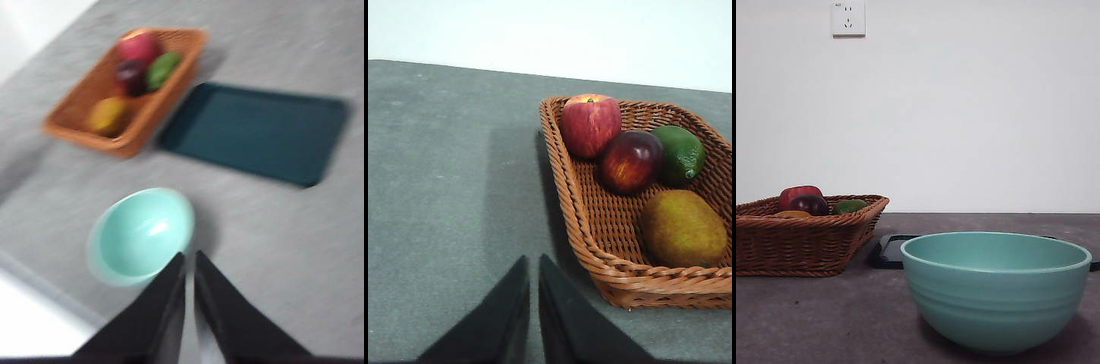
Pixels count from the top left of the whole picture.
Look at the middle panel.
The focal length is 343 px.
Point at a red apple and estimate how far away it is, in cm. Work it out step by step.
Position in the image: (590, 124)
Edge pixels: (590, 94), (590, 158)
Size in pixels = 158 - 94 = 64 px
Real size ≈ 7.2 cm
Depth = focal length * real size / size in pixels = 343 * 7.2 / 64 = 38.6 cm
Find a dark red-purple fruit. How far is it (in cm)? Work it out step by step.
Position in the image: (631, 159)
Edge pixels: (605, 185), (656, 137)
Size in pixels = sqrt((656 - 605)^2 + (185 - 137)^2) = 70 px
Real size ≈ 6.7 cm
Depth = focal length * real size / size in pixels = 343 * 6.7 / 70 = 32.8 cm
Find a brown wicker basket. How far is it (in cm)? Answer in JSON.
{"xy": [590, 235], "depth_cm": 21.5}
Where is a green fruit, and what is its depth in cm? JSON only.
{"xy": [680, 154], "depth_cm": 34.8}
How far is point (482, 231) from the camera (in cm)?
29.8
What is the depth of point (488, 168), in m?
0.38
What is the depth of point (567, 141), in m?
0.39
